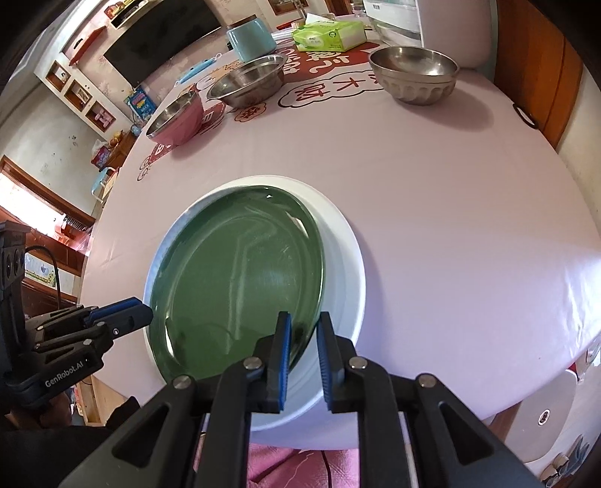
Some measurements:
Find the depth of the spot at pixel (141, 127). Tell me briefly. Estimated at 169.8 cm.
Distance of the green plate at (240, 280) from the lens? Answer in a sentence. That's 15.2 cm.
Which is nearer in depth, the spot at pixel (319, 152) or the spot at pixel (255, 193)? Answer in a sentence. That would be the spot at pixel (255, 193).
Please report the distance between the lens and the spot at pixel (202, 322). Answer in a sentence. I'd say 15.2 cm.
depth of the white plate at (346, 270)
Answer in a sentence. The camera is 15.0 cm from the white plate at (346, 270).
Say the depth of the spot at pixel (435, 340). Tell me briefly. Maybe 12.8 cm.
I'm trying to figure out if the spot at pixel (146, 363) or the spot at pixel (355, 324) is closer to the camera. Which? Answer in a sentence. The nearer one is the spot at pixel (355, 324).
